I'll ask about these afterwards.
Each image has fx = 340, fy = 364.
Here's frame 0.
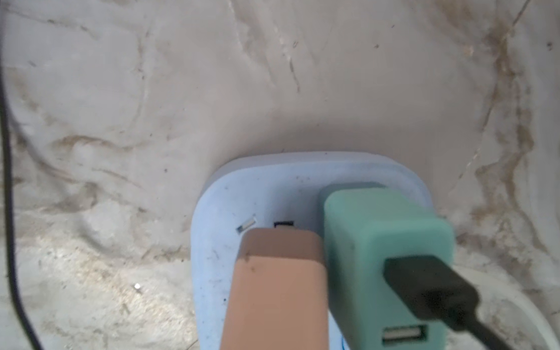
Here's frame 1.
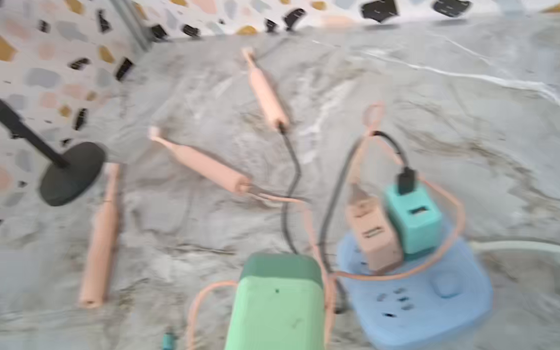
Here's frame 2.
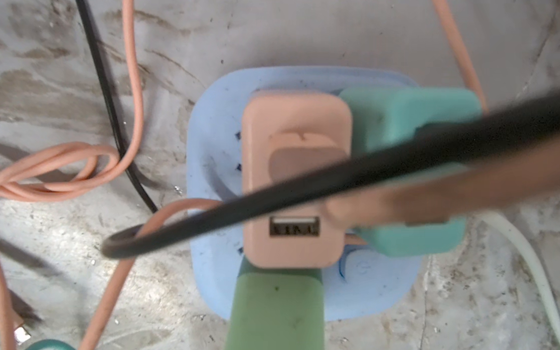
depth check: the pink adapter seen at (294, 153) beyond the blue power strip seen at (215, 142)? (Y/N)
N
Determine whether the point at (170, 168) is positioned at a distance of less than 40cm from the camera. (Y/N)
Y
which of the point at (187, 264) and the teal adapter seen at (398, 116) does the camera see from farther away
point at (187, 264)
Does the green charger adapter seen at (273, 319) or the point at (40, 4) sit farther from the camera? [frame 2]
point at (40, 4)
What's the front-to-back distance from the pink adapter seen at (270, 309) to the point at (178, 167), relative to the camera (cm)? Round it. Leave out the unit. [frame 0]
7
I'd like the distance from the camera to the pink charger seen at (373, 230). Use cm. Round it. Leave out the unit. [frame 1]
24
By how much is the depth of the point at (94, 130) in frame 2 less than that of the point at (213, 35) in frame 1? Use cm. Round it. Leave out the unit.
57
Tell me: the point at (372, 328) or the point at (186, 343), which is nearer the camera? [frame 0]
point at (372, 328)
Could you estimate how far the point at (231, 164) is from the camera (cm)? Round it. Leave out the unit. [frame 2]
12
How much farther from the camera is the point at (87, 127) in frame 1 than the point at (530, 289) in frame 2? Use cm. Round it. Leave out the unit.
43
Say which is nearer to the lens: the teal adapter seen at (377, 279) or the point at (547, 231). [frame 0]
teal adapter seen at (377, 279)
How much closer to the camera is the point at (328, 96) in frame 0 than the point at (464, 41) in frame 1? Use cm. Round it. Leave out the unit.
29
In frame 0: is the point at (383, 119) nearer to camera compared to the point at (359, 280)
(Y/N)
N
